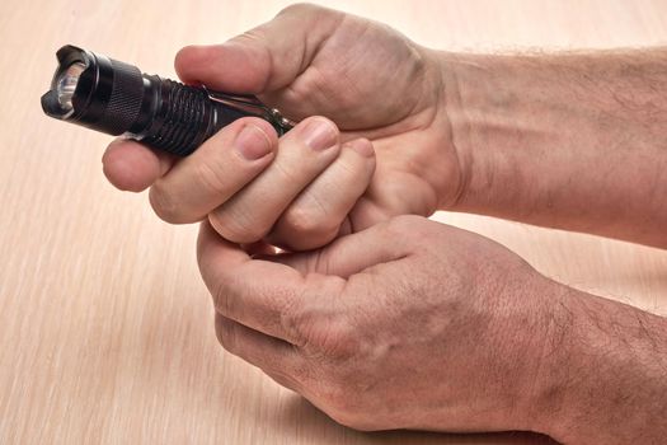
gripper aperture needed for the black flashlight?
0.02 meters

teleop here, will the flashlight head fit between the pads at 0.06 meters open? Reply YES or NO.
YES

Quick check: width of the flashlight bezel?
0.02 meters

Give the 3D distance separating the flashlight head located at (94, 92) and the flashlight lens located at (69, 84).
0.01 meters

